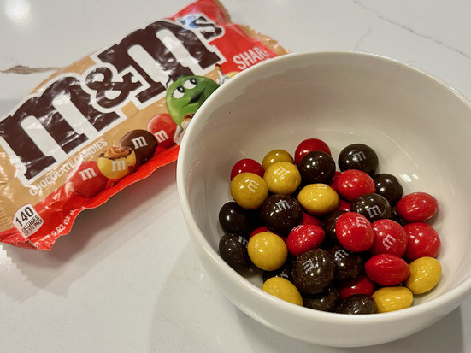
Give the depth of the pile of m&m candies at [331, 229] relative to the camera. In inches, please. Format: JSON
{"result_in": 10.0}
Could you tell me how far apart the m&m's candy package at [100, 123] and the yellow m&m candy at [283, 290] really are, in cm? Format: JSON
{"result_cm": 11.6}
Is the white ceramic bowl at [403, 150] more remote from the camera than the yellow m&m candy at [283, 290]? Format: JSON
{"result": true}
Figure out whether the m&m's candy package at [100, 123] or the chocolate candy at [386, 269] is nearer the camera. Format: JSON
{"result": "chocolate candy"}
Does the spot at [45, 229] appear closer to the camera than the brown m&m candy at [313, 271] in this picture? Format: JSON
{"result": false}
